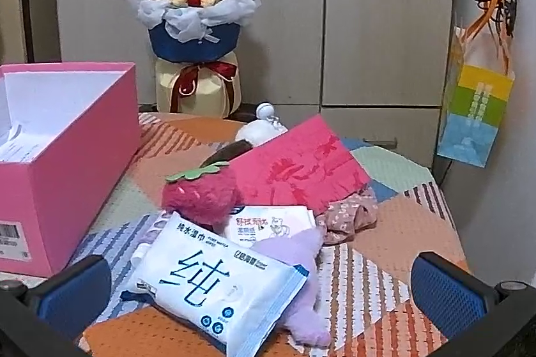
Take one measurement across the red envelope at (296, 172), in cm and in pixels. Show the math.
Physical size ≈ 8.7 cm
Edge pixels: (278, 136), (318, 213)
Size in pixels = √((318 - 278)² + (213 - 136)²) = 87 px
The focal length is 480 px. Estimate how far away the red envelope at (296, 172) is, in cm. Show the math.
Depth = focal length × physical size / size in pixels = 480 × 8.7 / 87 = 48.0 cm
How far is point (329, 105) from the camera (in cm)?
126.0
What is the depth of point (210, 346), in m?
0.311
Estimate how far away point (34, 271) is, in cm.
36.1
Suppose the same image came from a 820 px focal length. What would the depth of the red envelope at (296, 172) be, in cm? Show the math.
Depth = focal length × physical size / size in pixels = 820 × 8.7 / 87 = 82.0 cm
